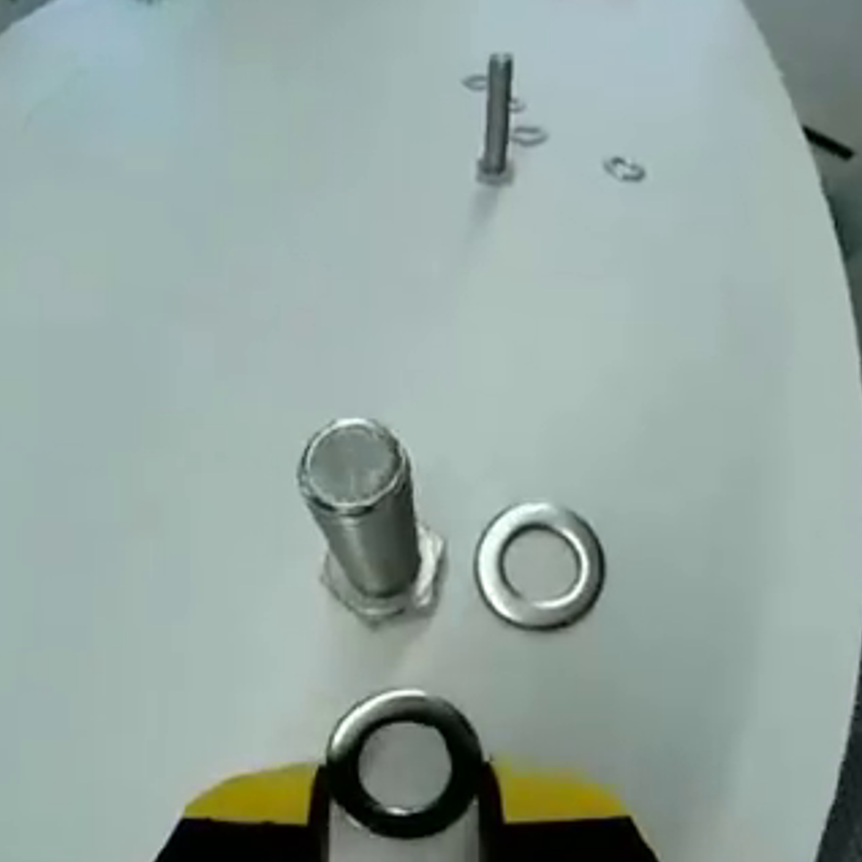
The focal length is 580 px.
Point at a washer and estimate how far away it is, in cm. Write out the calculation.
Position in the image: (537, 515)
Edges: (477, 565), (602, 565)
Apparent size = 602 - 477 = 125 px
Actual size: about 3.7 cm
Depth = focal length * actual size / apparent size = 580 * 3.7 / 125 = 17.2 cm
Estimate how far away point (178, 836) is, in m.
0.076
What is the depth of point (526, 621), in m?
0.156
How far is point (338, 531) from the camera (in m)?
0.112
